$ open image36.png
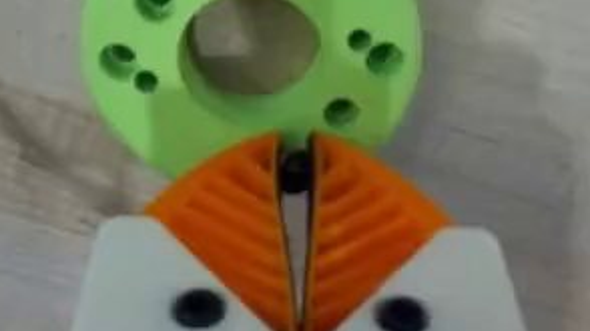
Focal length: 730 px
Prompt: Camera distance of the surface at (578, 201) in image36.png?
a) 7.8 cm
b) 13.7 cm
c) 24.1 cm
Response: c

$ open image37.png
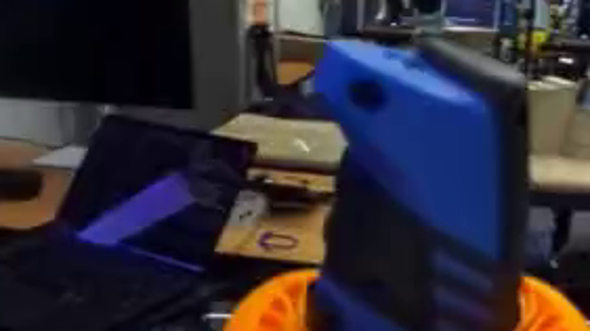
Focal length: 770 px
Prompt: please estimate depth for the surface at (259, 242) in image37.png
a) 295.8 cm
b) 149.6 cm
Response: b

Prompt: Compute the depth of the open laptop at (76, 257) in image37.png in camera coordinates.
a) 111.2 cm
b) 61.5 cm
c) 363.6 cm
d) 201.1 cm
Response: a

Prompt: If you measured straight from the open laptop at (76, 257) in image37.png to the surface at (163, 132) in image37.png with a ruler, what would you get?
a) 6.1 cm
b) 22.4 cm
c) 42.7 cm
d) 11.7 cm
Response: b

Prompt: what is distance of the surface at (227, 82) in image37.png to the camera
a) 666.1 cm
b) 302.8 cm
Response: b

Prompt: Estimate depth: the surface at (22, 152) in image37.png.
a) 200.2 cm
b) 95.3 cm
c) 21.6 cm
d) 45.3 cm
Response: a

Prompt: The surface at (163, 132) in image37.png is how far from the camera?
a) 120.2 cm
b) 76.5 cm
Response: a

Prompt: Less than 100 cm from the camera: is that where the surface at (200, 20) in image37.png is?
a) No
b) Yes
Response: a

